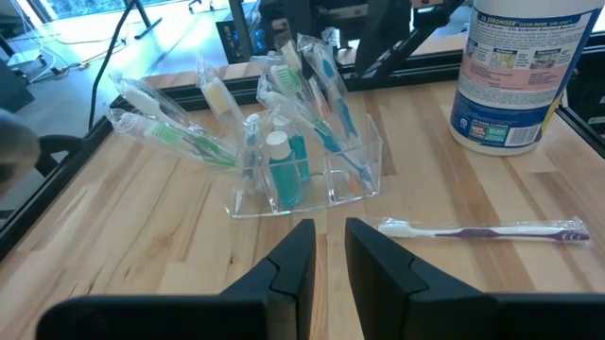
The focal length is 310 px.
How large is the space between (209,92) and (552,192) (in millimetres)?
360

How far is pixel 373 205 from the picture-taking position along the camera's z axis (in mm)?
349

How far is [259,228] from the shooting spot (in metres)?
0.351

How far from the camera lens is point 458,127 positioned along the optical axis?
15.29 inches

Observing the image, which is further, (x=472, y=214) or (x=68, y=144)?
(x=68, y=144)

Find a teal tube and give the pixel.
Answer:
(298, 155)

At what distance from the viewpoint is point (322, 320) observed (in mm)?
266

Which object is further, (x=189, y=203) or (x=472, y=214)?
(x=189, y=203)

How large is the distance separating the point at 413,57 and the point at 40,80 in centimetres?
415.6

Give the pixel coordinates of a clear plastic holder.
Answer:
(352,158)

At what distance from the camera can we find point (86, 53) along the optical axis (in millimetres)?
3536

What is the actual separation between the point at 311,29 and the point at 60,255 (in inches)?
15.38

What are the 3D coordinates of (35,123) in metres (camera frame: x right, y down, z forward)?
(-2.252, -0.416, 2.534)

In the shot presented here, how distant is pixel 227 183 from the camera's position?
1.364ft

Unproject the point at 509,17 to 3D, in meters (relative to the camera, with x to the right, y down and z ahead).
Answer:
(0.187, -0.142, 0.275)

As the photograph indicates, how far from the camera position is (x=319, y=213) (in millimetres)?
353

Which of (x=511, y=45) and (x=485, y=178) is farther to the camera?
(x=485, y=178)

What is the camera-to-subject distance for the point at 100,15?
419.5 cm

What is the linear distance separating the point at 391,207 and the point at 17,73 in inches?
174.73
